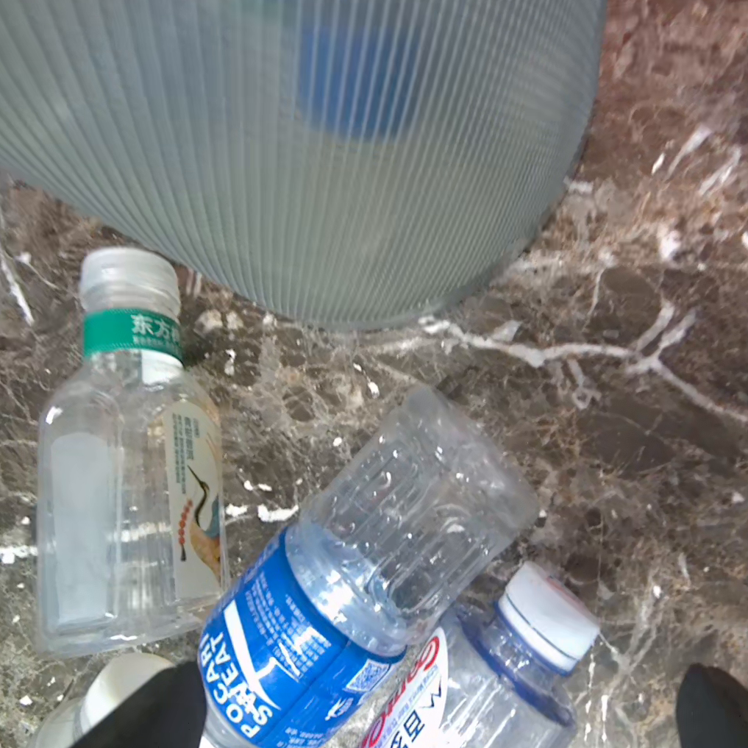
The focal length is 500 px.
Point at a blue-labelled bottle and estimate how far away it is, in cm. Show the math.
Pixel: (351, 582)
Endpoints: (267, 546), (393, 664)
Size in the image = √((393 − 267)² + (664 − 546)²) = 173 px
Real size ≈ 5.7 cm
Distance = focal length × real size / size in the image = 500 × 5.7 / 173 = 16.5 cm
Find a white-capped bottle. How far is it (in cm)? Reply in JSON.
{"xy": [469, 735], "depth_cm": 15.0}
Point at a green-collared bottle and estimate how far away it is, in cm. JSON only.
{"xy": [131, 564], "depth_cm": 18.5}
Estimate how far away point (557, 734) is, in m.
0.154
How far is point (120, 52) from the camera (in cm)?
9.0
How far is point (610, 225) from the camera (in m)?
0.217
